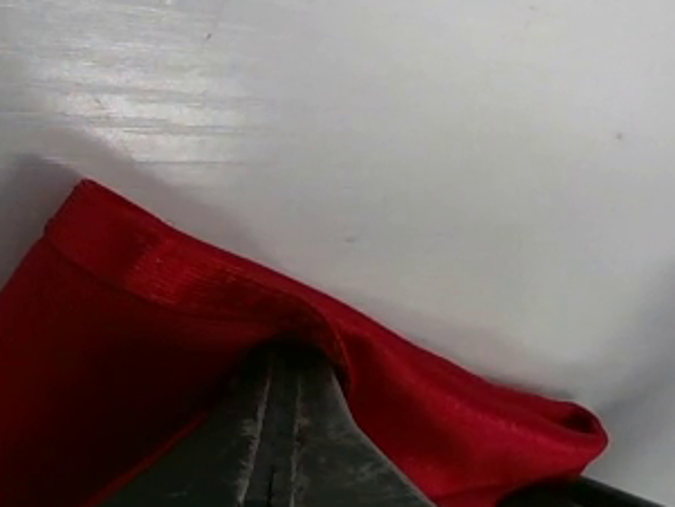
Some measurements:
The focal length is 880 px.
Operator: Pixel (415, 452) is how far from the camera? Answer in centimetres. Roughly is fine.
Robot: 18 centimetres
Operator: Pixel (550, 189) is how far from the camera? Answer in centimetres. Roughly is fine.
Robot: 18 centimetres
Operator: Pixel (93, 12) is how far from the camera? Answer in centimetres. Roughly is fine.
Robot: 10 centimetres
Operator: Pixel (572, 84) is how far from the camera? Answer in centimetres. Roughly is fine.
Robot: 17 centimetres
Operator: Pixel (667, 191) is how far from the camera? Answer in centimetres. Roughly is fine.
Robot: 21 centimetres
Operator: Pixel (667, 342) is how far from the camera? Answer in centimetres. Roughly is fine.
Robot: 25 centimetres
